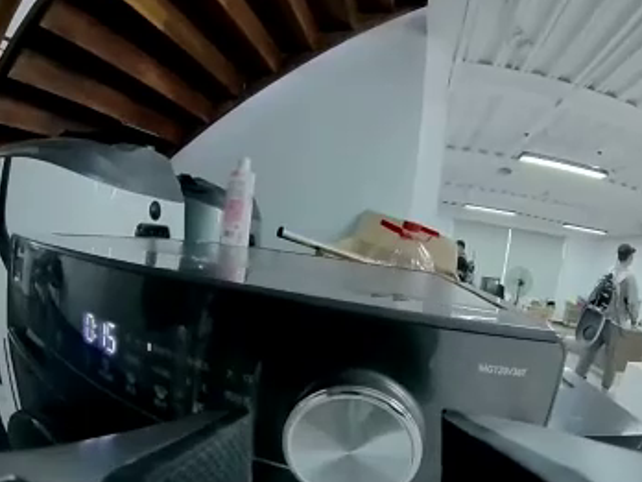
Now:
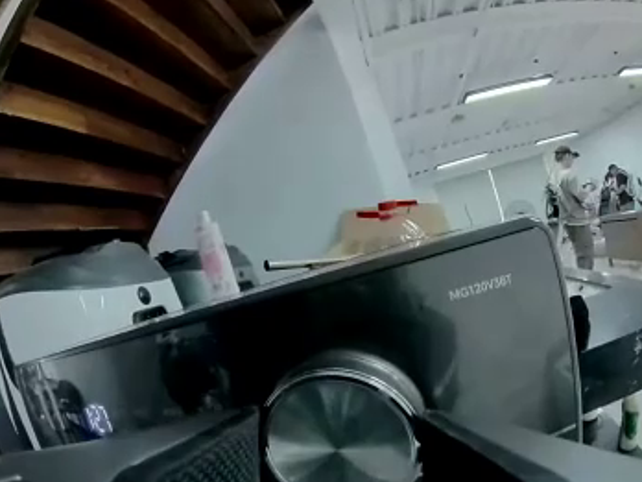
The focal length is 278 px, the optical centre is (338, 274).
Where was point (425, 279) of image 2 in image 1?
[464, 347]
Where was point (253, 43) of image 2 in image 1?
[355, 17]
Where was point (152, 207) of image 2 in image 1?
[190, 126]
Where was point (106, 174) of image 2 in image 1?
[161, 76]
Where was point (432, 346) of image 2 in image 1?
[447, 396]
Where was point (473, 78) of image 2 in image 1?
[535, 141]
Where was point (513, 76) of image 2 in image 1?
[572, 157]
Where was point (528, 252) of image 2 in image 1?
[547, 359]
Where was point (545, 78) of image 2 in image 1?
[600, 172]
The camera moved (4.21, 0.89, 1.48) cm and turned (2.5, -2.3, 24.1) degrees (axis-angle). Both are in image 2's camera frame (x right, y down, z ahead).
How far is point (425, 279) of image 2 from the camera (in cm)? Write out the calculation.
Match in image 1: (464, 347)
Lens distortion: too large to triangulate
Estimated depth ≈ 10.4 cm
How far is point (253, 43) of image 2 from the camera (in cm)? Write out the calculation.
Match in image 1: (355, 17)
Lens distortion: too large to triangulate
Estimated depth ≈ 139.5 cm
